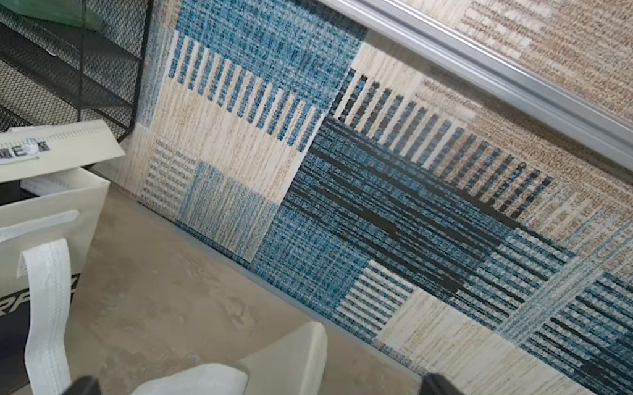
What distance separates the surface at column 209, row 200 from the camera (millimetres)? 605 mm
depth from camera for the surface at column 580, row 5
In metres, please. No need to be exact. 0.40 m
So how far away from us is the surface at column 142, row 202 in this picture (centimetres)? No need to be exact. 63 cm
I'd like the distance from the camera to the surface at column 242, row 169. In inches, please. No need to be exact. 22 in
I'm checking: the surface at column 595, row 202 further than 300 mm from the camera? yep
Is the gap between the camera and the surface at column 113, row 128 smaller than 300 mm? nope
